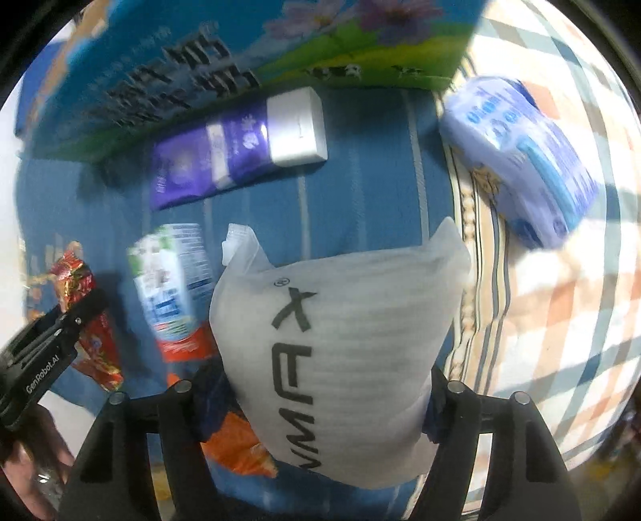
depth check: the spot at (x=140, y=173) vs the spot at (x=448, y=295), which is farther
It would be the spot at (x=140, y=173).

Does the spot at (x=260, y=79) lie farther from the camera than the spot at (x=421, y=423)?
Yes.

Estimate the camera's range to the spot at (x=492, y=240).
That's 12.4 cm.

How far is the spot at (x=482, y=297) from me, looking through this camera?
It's roughly 13.1 cm from the lens.

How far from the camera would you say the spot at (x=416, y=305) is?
It's roughly 6.3 cm from the lens.

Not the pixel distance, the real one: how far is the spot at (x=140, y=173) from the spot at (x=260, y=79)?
About 14.3 cm apart.

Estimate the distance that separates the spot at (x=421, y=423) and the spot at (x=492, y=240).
Roughly 11.5 cm.

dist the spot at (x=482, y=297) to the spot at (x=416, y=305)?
10.3 cm or so.

